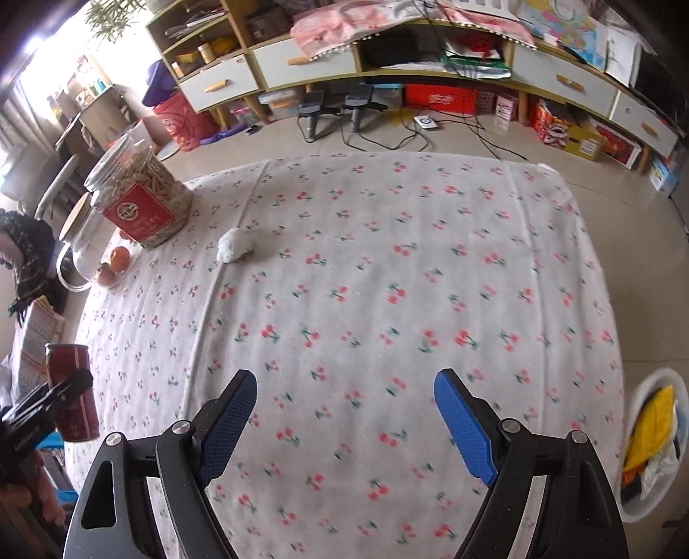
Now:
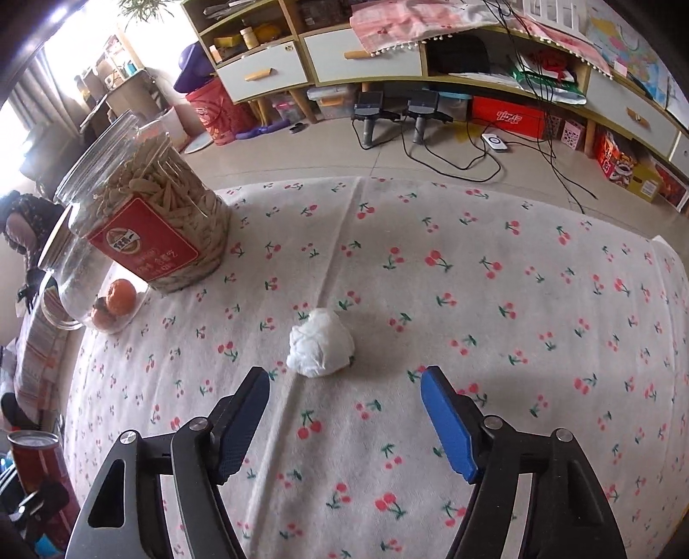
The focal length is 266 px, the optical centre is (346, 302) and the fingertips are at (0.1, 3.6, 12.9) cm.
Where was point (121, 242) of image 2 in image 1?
[126, 212]
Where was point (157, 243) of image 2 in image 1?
[148, 211]
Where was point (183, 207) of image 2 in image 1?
[163, 189]
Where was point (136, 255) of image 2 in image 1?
[134, 221]
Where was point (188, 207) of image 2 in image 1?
[166, 190]
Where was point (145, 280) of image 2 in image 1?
[138, 240]
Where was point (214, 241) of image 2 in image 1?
[182, 210]
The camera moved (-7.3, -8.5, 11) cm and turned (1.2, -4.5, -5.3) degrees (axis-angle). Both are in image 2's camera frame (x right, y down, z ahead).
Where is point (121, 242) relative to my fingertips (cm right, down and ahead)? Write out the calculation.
Match in image 1: (126, 212)
Lens distortion: too large to triangulate
Depth ≈ 14.0 cm
Right of the camera ≈ -16.7 cm
Down from the camera ≈ -4.5 cm
Offset = (right, down, depth) - fingertips = (-16.7, -4.5, 14.0) - (0.1, 3.6, 12.9) = (-16.8, -8.1, 1.1) cm
Between the fingers? no
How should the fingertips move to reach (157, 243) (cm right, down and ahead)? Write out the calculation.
Match in image 1: (148, 211)
Lens distortion: too large to triangulate
Depth ≈ 15.5 cm
Right of the camera ≈ -13.8 cm
Down from the camera ≈ -4.3 cm
Offset = (right, down, depth) - fingertips = (-13.8, -4.3, 15.5) - (0.1, 3.6, 12.9) = (-13.9, -7.9, 2.6) cm
Between the fingers? no
